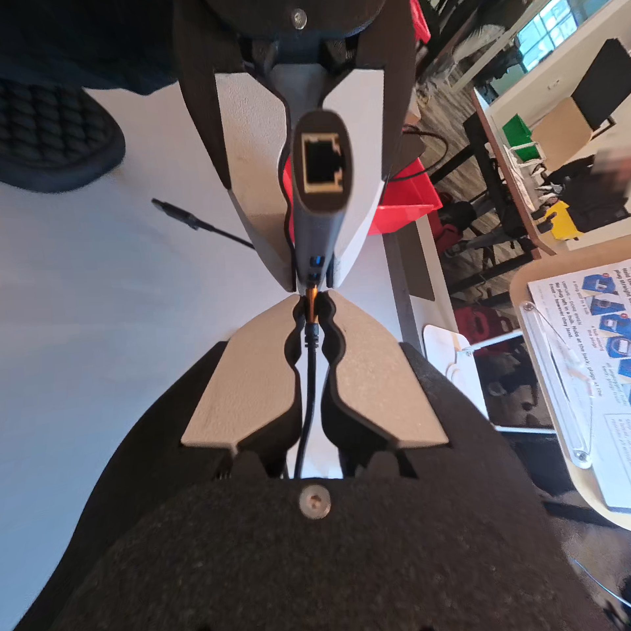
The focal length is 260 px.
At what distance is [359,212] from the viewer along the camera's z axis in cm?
12.3

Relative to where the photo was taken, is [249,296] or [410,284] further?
[410,284]

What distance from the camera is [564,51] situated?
335.6 centimetres

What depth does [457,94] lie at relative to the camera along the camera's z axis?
463.6 centimetres

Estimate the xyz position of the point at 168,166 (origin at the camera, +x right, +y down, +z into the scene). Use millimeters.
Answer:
(-171, -174, 308)

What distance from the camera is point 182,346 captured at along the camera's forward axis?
255 millimetres

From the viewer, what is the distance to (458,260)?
2.54 meters

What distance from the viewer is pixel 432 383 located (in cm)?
7.9

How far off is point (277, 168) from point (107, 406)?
223mm

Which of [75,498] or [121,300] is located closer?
[75,498]

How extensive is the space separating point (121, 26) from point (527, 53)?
626.0 centimetres

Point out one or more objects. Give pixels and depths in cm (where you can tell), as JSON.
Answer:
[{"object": "hub", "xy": [321, 188], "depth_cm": 6.5}, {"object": "red bin", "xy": [403, 201]}, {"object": "loose plug", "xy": [174, 213], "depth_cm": 28.8}, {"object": "USB cable", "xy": [311, 392]}]

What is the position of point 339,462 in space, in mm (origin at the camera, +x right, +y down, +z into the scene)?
(29, 171, 309)

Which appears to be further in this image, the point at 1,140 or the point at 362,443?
the point at 1,140

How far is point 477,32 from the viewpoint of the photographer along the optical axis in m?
2.61

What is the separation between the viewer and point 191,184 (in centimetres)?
31.7

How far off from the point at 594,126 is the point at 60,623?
2.23 m

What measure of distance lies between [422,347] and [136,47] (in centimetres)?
49.4
